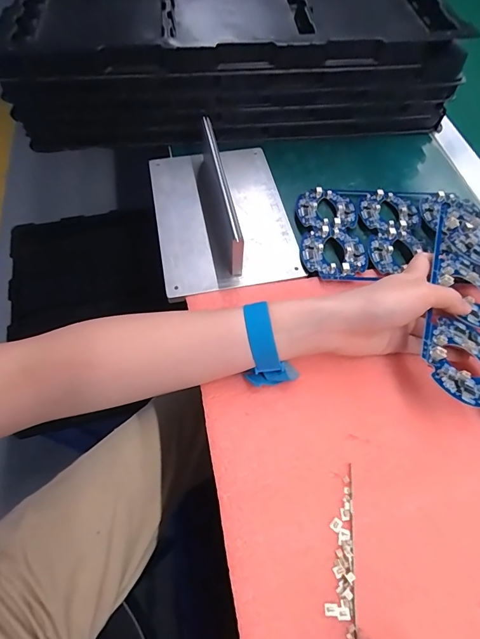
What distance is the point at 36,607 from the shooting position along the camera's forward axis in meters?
0.37

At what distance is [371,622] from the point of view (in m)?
0.22

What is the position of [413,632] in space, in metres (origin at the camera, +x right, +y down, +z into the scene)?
(0.107, 0.193, 0.221)

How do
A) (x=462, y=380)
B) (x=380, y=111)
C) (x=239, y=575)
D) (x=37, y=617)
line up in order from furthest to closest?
(x=380, y=111)
(x=37, y=617)
(x=462, y=380)
(x=239, y=575)

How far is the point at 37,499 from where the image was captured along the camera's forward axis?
435 mm

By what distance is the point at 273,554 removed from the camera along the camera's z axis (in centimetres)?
24.1

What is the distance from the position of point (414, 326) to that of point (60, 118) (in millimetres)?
447

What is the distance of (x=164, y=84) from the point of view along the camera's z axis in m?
0.40

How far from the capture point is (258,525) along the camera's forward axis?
249mm

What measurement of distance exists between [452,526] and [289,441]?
126 mm

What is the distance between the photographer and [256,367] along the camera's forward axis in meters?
0.28

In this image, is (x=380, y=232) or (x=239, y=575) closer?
(x=239, y=575)

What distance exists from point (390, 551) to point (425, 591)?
28mm

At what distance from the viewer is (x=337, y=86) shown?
0.43m

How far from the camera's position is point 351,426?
28.6 centimetres

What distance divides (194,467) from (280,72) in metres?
0.53

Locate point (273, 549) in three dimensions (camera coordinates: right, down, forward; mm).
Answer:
(23, 155, 243)

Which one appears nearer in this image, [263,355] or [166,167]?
[263,355]

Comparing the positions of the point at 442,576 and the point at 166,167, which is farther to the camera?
the point at 166,167

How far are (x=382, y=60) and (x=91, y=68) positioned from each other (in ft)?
1.05

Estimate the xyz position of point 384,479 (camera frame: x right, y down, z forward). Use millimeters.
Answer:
(108, 120, 269)

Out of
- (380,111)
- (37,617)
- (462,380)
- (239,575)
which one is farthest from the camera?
(380,111)

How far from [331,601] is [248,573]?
0.06 meters
